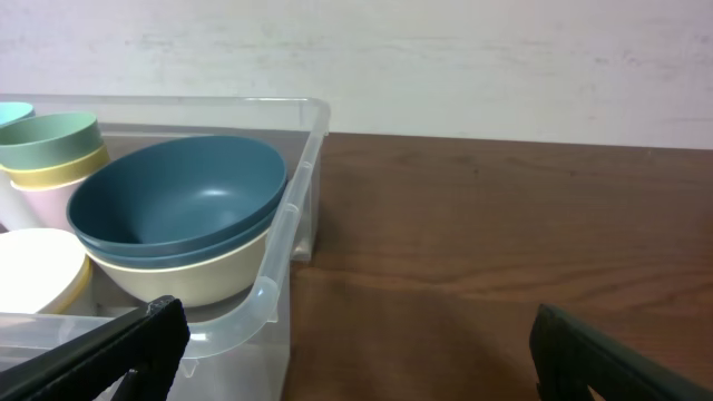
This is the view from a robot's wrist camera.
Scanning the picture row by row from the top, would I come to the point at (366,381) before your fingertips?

no

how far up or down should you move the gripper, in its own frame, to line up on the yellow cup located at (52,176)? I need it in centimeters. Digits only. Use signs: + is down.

3.0

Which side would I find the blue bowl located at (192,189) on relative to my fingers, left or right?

left

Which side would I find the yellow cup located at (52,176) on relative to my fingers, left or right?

left

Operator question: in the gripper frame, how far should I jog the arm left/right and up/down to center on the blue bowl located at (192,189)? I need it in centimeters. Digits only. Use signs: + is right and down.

(-16.3, 7.1)

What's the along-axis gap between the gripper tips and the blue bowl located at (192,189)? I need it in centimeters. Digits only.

26.0

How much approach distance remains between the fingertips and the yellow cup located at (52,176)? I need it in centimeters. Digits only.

19.1

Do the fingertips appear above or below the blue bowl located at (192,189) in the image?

below

